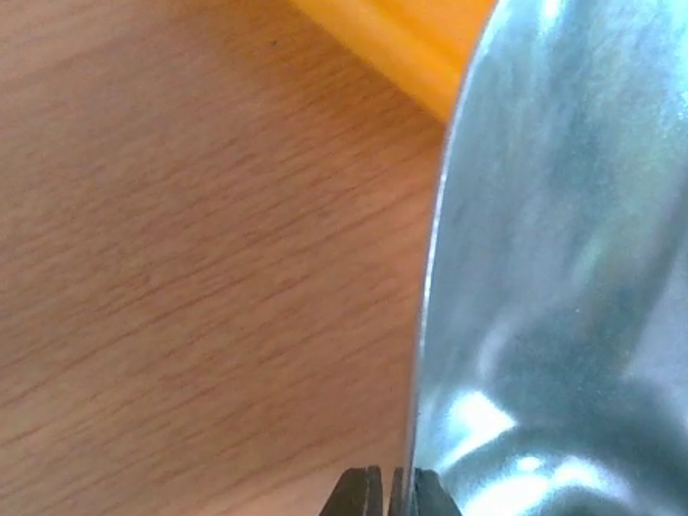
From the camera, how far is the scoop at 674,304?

13.5 centimeters

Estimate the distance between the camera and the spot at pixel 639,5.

12.3 centimeters

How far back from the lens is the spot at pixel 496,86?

11.6 centimeters

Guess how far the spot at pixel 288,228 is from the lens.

12.7 centimeters

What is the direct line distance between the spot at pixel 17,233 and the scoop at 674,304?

14.1 centimeters

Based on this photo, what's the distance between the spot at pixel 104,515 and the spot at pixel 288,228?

6.7 centimeters

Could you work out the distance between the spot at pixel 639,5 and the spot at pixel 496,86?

3.8 centimeters

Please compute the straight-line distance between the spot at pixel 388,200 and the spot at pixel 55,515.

9.1 centimeters

